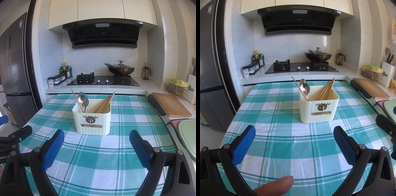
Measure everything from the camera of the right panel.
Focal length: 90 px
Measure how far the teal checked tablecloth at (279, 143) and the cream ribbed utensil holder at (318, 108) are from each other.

20.3 cm

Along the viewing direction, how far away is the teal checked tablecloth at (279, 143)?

32.2 cm

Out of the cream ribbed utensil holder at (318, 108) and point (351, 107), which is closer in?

the cream ribbed utensil holder at (318, 108)

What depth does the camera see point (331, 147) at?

29.8 cm

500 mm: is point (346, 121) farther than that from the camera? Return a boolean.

false

